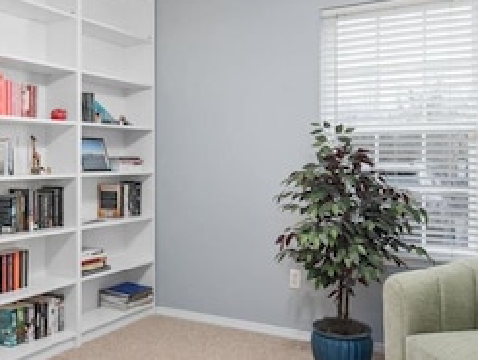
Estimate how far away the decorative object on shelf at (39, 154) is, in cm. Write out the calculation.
Endpoints: (35, 136), (36, 175)
True size ≈ 23.9 cm
Size in the image = sqrt((36 - 35)^2 + (175 - 136)^2) = 39 px
Focal length ≈ 590 px
Depth = focal length * true size / size in the image = 590 * 23.9 / 39 = 361.6 cm
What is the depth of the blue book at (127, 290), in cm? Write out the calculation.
Endpoints: (103, 288), (152, 294)
True size ≈ 35.4 cm
Size in the image = sqrt((152 - 103)^2 + (294 - 288)^2) = 49 px
Depth = focal length * true size / size in the image = 590 * 35.4 / 49 = 426.2 cm
